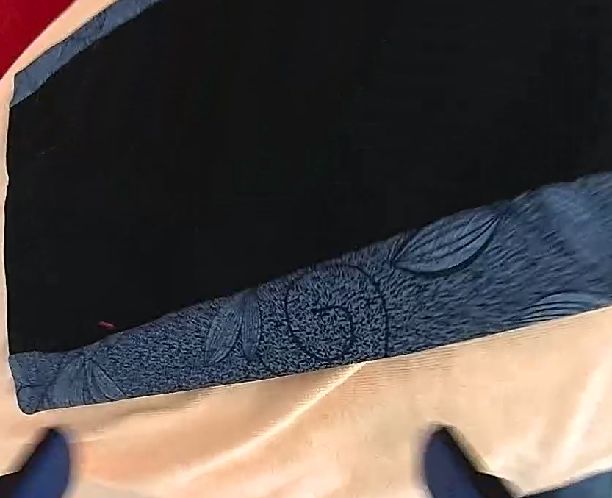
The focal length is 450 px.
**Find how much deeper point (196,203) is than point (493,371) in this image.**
6.5 cm

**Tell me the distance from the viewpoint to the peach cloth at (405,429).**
21.6 cm

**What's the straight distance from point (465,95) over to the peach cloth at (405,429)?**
16.4 cm

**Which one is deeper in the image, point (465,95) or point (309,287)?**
point (309,287)

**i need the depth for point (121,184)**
29.1 cm

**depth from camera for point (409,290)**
19.3 cm

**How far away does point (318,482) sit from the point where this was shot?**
24.6 cm

